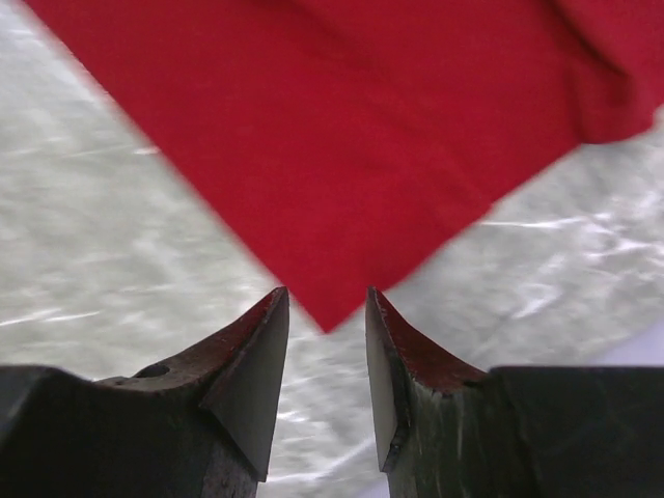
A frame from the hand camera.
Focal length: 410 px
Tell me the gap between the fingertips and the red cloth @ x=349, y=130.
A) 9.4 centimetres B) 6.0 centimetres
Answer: A
